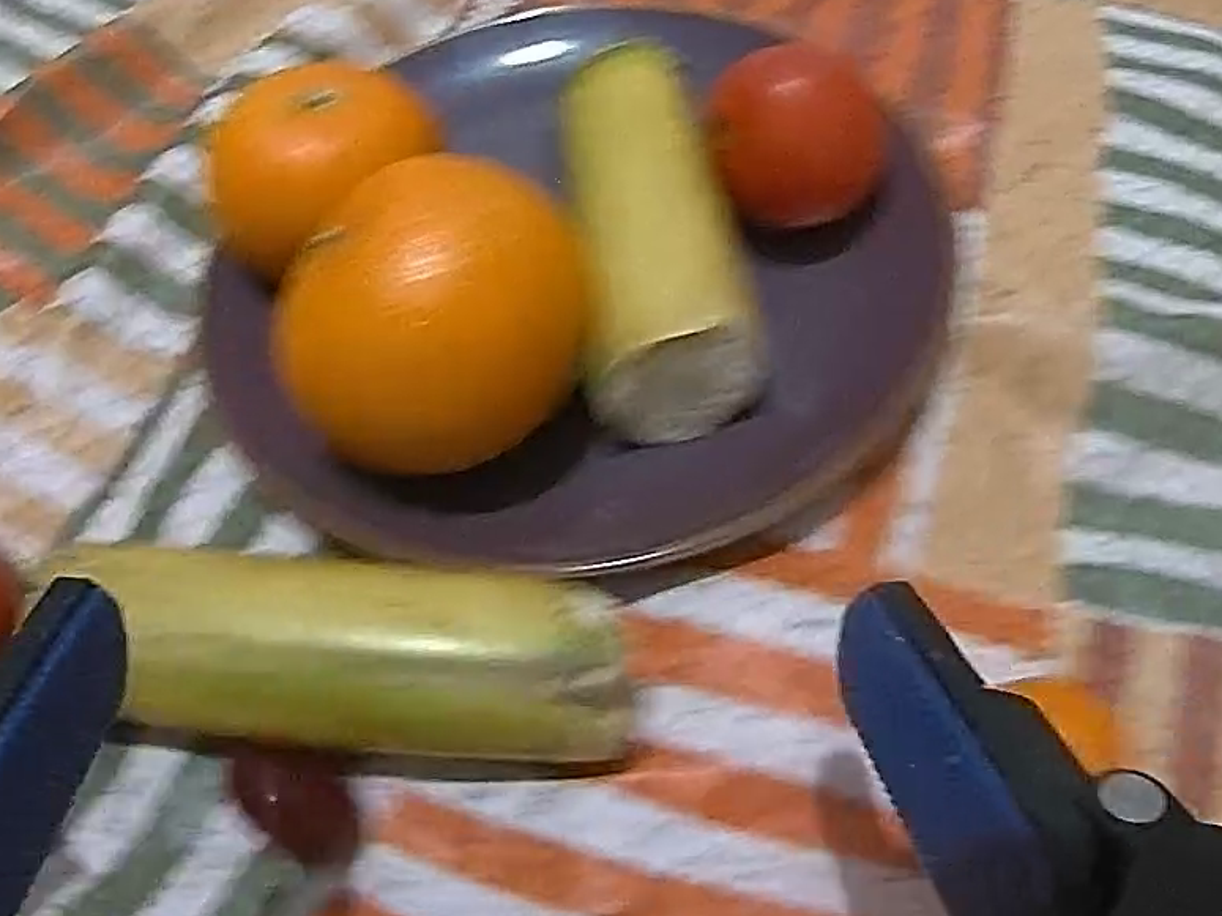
Ranking the objects by how close they appear to the image's bottom edge, closest first, does the tomato at (x=798, y=131) rank above the little orange at (x=429, y=316)? Answer in JSON.
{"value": "no"}
For a grab at the centre of this view, which way should the robot correct to get the purple plate at (x=860, y=295), left or right? Answer in JSON.
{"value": "right"}
If the tomato at (x=798, y=131) tows the little orange at (x=429, y=316) behind it, which way is the pair heading in the image, right or left? Answer in JSON.
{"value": "right"}
